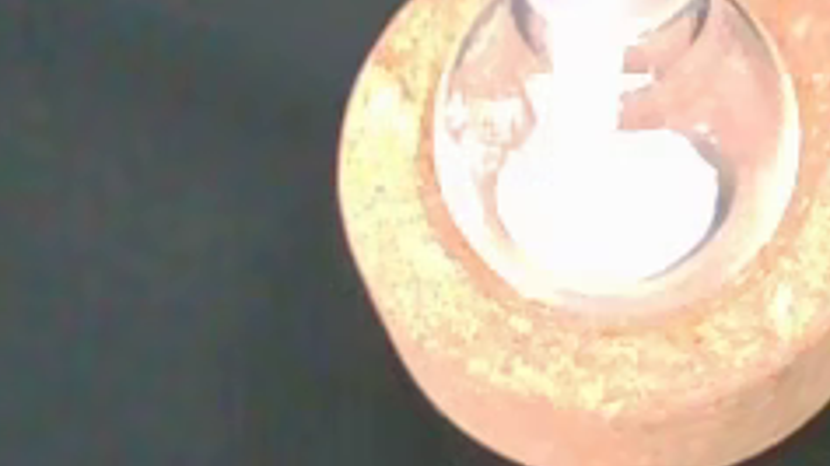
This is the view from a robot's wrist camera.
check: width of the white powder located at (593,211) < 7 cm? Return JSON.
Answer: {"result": true}
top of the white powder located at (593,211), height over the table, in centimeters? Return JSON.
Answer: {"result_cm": 4.3}
